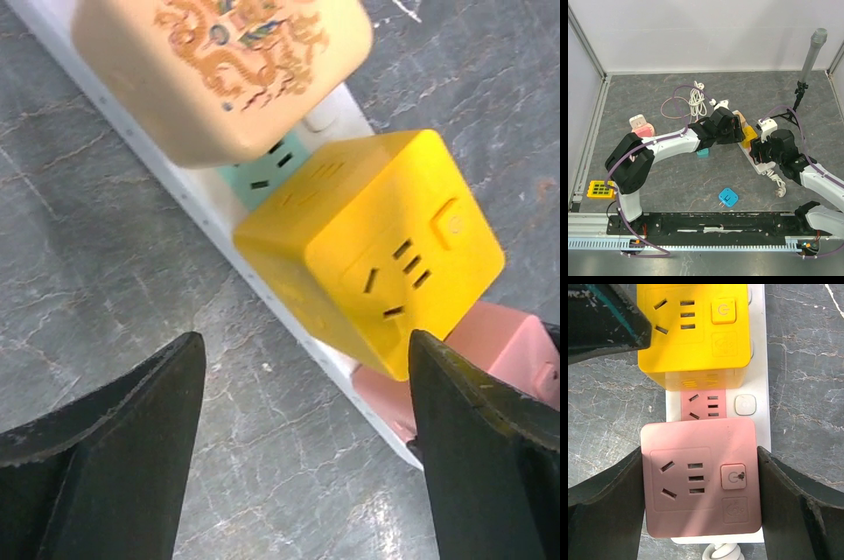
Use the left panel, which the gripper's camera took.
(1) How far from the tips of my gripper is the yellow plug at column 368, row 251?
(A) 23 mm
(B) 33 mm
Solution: B
